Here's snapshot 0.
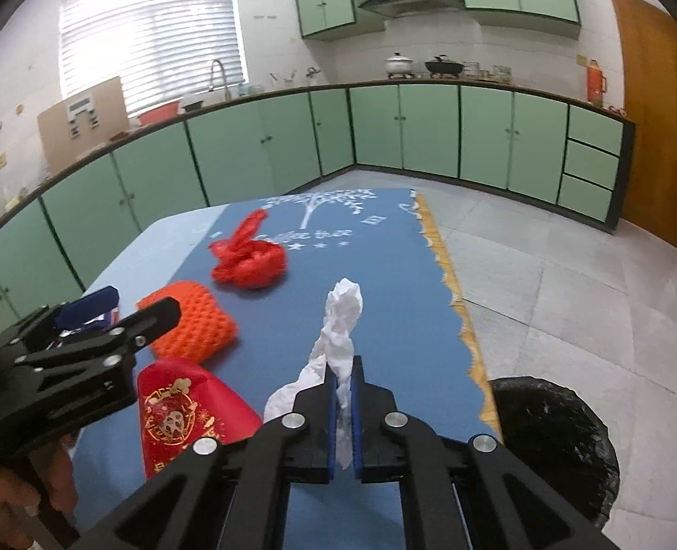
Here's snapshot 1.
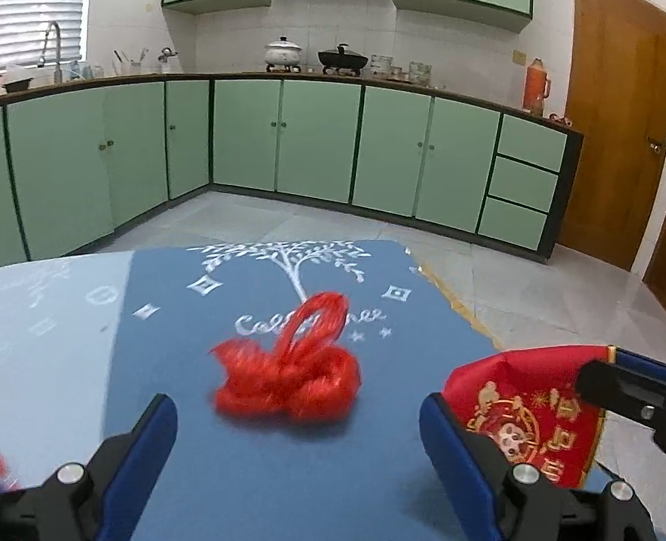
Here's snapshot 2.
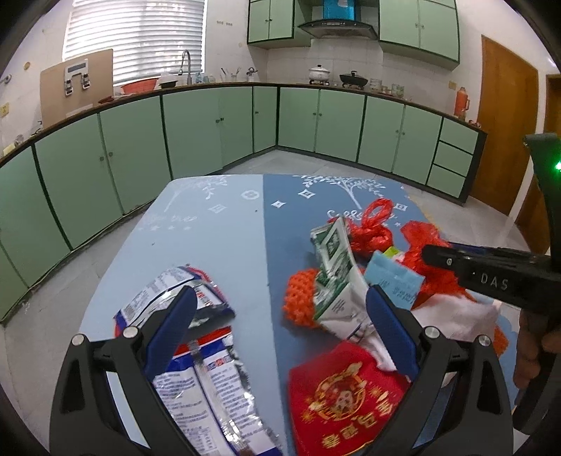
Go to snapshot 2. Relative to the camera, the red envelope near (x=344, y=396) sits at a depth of 106mm.
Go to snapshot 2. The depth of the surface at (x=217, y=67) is 1720mm.
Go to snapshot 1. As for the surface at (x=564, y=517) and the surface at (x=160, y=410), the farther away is the surface at (x=160, y=410).
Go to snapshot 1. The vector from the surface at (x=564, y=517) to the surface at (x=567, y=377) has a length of 88mm.
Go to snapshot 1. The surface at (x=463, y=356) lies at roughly 294mm from the camera.
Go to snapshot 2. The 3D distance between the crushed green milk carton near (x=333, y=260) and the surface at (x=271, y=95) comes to 2241mm.
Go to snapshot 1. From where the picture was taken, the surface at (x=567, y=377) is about 131mm away.
